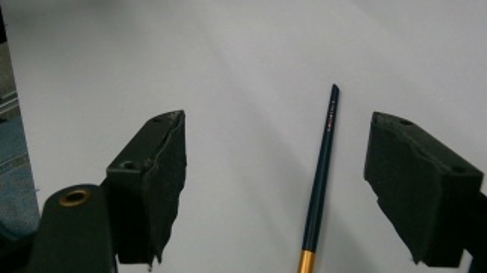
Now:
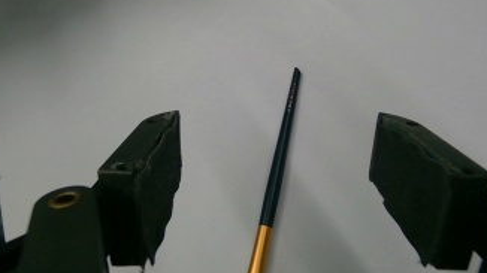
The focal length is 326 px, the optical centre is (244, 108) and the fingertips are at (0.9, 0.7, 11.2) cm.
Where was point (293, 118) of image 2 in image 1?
[333, 139]
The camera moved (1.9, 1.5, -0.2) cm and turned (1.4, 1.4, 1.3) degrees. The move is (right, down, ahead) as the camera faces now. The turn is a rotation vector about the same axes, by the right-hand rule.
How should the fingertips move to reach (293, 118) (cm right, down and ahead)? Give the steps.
In image 1: (333, 139)
Lens distortion: small
Corrected for the turn = (333, 139) rotated by (-1.4, -1.4, -1.3) degrees = (325, 145)
Shift in x = 325 - 293 = 32 px
Pixels from centre = 325 - 244 = 81 px
Depth = (focal length · move right - pixels from centre · move ahead) / shift = (326 · 1.9 - 81 · (-0.2)) / 32 = (619.4 - (-16.2)) / 32 = 635.6 / 32 = 19.9 cm
Right of the camera = (x - centre x) · depth / focal length = (293 - 244) · 19.9 / 326 = 3.0 cm
Down from the camera = (y - centre y) · depth / focal length = (118 - 108) · 19.9 / 326 = 0.6 cm
Offset = (right, down, depth) - fingertips = (3.0, 0.6, 19.9) - (0.9, 0.7, 11.2) = (2.1, -0.1, 8.7) cm
Would closing now pinch that exact spot? no
